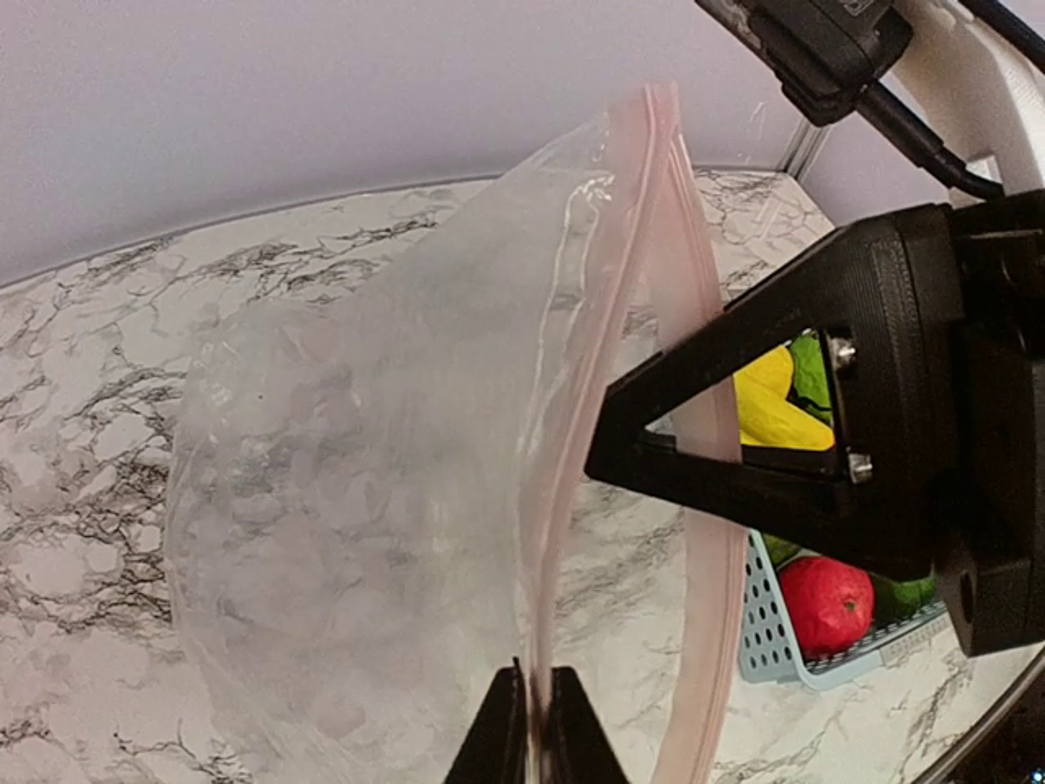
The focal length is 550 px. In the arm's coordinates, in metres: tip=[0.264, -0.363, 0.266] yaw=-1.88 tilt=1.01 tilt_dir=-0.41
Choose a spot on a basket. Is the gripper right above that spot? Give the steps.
Basket: pixel (771, 657)
Spot straight below the gripper: (474, 709)
Error right in the image: about 0.180 m
Error up in the image: about 0.021 m
Image right, in the arm's axes = (cos(yaw), sin(yaw)) = (cos(-1.88), sin(-1.88)) = (-0.304, -0.953)
Image up, in the arm's axes = (-sin(yaw), cos(yaw)) = (0.953, -0.304)
Move = error right * image right + error up * image up = 0.180 * (-0.304, -0.953) + 0.021 * (0.953, -0.304) = (-0.035, -0.178) m
Target = tip + move = (0.264, -0.363) + (-0.035, -0.178) = (0.229, -0.541) m
Distance to move = sqrt((-0.035)^2 + (-0.178)^2) = 0.181 m
Lined up (within 0.02 m)? 0.181 >= 0.02, so no
